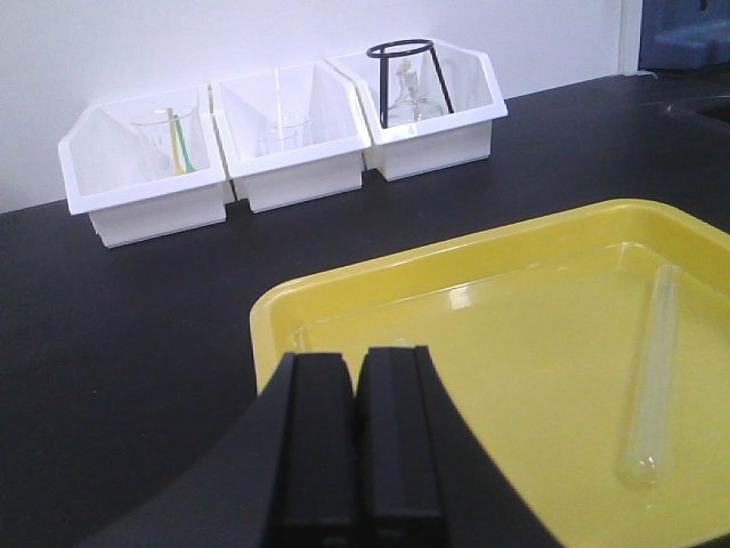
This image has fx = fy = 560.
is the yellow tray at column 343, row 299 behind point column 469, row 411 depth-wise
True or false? True
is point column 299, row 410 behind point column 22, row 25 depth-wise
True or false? False
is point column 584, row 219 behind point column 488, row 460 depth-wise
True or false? True
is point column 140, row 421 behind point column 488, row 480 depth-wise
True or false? True
